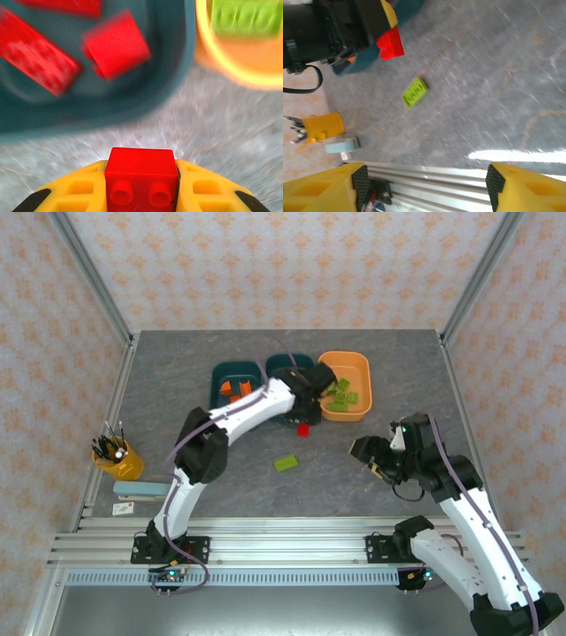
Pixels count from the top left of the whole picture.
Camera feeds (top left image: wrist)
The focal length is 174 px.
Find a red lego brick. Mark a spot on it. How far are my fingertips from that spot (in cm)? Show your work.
Where the fingertips would meet: at (141, 170), depth ~ 9.4 cm
Red lego brick: at (140, 165), depth ~ 7.3 cm
Forward = object depth - fingertip depth = 7.3 - 9.4 = -2.1 cm
Right of the fingertips ~ -0.1 cm
Down from the fingertips ~ -1.0 cm
Distance = sqrt(forward**2 + right**2 + down**2) = sqrt((-2.1)**2 + (-0.1)**2 + (-1.0)**2) = 2.3 cm
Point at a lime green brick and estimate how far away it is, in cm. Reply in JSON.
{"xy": [245, 17], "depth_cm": 14.6}
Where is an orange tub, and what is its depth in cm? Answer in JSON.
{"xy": [217, 62], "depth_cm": 10.0}
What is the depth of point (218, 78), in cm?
16.9
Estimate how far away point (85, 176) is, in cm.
7.1
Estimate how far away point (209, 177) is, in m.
0.070
